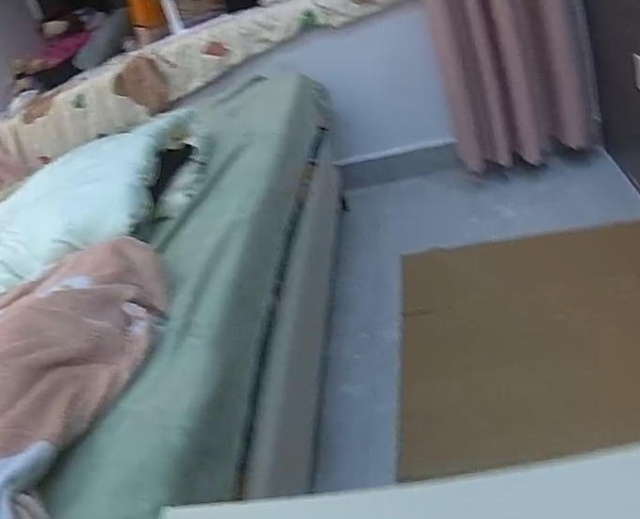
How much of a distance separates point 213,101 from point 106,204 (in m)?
0.821

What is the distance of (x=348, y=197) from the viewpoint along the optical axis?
1.895m

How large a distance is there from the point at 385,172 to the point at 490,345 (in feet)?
2.893

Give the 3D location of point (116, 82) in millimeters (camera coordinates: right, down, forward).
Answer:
(-652, -611, 1780)

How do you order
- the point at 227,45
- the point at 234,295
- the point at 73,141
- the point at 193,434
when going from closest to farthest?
the point at 193,434, the point at 234,295, the point at 227,45, the point at 73,141

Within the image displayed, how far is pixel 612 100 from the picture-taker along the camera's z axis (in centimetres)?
147.6

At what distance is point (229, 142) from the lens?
1237 millimetres

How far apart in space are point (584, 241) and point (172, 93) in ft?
4.242

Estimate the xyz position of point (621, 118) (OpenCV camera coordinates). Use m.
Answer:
(0.819, -0.432, 1.427)

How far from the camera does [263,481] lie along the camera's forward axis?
67.8 centimetres

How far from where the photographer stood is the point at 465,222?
1554 mm

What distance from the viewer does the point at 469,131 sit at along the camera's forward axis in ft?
5.296

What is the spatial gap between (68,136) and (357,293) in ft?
3.917

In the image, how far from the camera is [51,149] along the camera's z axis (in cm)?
191.4

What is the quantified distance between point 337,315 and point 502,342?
1.354 feet

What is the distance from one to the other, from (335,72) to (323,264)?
0.729 meters

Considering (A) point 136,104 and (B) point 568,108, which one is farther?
(A) point 136,104

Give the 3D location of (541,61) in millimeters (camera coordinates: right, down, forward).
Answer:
(618, -592, 1513)

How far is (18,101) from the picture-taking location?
1971 millimetres

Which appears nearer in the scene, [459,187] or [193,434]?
[193,434]

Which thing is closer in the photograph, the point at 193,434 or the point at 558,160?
the point at 193,434

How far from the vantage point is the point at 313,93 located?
1.610 meters

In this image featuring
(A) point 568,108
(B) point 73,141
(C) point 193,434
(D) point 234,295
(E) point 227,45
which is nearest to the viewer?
(C) point 193,434
